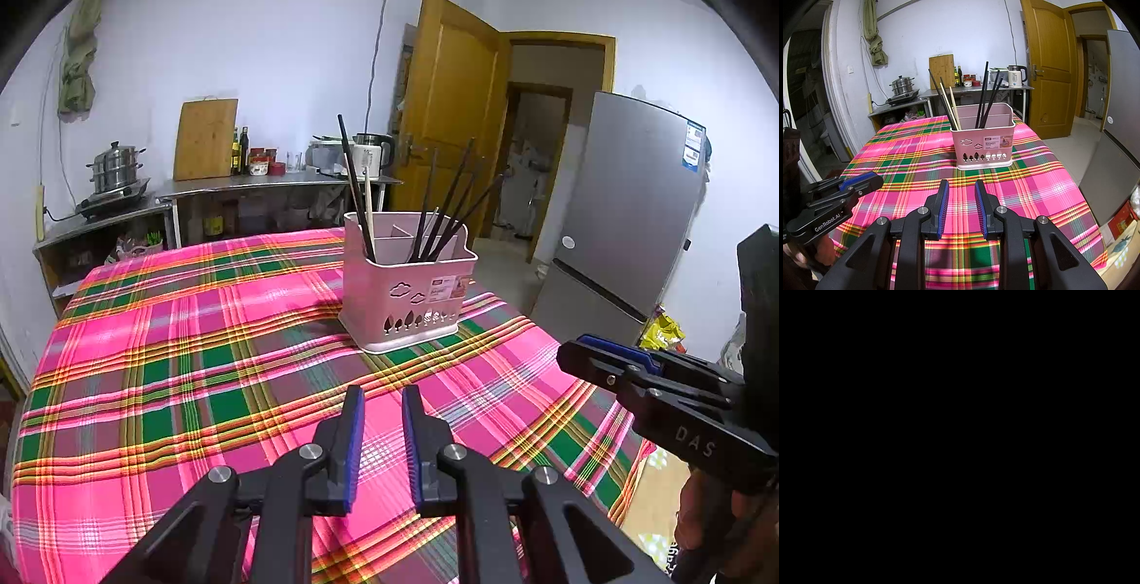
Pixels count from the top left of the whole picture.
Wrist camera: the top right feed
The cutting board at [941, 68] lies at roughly 1474 millimeters from the camera.
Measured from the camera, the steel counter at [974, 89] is 1302 millimeters away.
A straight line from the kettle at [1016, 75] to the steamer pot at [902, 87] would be 1221 millimeters long.
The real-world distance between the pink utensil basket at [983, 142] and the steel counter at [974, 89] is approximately 1162 millimeters.
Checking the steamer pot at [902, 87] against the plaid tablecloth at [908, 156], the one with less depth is the plaid tablecloth.
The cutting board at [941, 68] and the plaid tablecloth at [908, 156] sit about 1454 millimeters from each other.
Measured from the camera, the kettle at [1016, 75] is 1151 millimeters away.
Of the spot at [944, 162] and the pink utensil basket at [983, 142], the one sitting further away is the spot at [944, 162].
